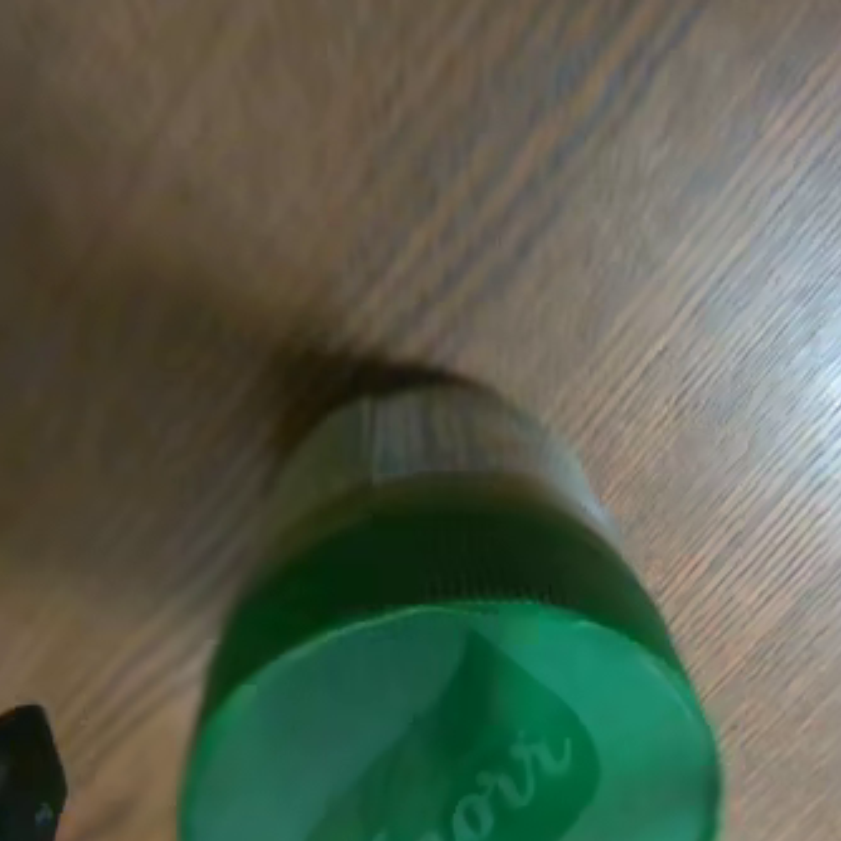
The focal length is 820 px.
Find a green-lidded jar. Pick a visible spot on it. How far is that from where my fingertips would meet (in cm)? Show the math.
Where the fingertips would meet: pixel (489, 750), depth ≈ 9.5 cm
Green-lidded jar: pixel (457, 744), depth ≈ 9.3 cm
Forward = object depth − fingertip depth = 9.3 − 9.5 = -0.2 cm
Right of the fingertips ≈ -0.4 cm
Down from the fingertips ≈ -0.1 cm
Straight-line distance = √(forward² + right² + down²) = √((-0.2)² + (-0.4)² + (-0.1)²) = 0.5 cm
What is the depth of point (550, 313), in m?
0.161
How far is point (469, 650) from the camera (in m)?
0.088
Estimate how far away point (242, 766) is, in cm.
9.0
